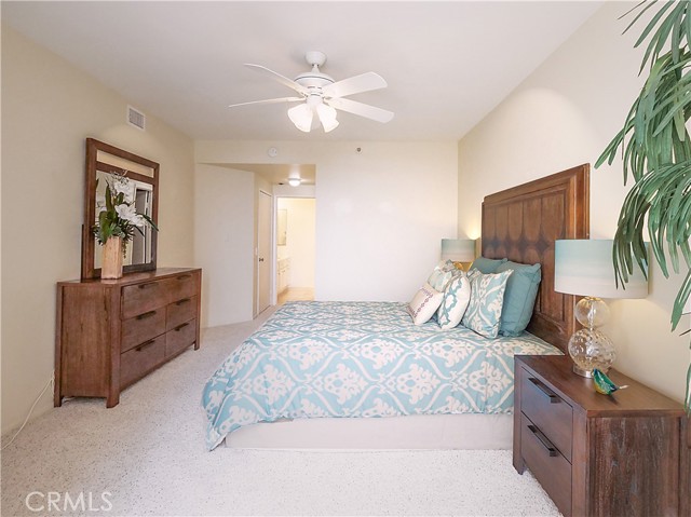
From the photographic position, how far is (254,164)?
4605mm

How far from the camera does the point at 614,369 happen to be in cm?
183

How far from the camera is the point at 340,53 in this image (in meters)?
2.38

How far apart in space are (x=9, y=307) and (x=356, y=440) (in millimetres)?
2397

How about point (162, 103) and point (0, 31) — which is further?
point (162, 103)

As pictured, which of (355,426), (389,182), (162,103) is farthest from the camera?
(389,182)

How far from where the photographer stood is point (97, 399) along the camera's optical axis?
2684 mm

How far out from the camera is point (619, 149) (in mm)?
1774

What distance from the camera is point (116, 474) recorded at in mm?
1833

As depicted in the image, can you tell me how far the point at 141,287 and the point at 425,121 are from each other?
3244 mm

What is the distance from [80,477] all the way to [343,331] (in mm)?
1619

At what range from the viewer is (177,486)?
1.75 metres

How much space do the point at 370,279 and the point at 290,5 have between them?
10.5ft

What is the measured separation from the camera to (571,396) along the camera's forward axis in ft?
4.68

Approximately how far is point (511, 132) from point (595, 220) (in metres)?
1.35

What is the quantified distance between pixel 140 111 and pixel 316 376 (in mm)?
3277

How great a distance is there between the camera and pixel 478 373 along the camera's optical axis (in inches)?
80.6

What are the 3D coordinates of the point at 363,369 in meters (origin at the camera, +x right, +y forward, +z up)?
(0.11, 2.06, -0.67)

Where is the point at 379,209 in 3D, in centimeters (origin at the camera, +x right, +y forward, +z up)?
(45, 453, 65)

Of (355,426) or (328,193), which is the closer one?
(355,426)

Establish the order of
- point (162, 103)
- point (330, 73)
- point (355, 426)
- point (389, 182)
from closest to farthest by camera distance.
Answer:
point (355, 426) → point (330, 73) → point (162, 103) → point (389, 182)

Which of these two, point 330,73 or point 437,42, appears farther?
point 330,73

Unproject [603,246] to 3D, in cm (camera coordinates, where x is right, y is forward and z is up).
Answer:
(113, 149, 5)
